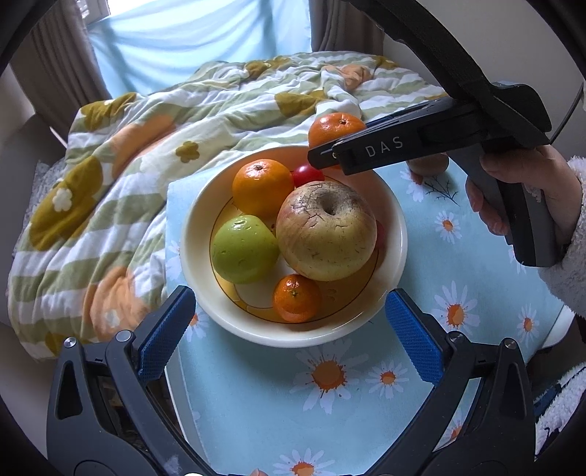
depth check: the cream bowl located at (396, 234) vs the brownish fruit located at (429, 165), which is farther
Probably the brownish fruit.

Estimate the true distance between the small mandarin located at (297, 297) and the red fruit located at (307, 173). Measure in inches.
Somewhere around 4.9 in.

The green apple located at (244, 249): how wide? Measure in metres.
0.052 m, roughly.

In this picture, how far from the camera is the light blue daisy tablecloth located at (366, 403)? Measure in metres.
Its depth is about 0.134 m.

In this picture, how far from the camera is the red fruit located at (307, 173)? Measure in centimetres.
It's roughly 22.1 cm from the lens.

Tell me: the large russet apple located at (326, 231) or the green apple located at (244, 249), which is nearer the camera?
That would be the large russet apple.

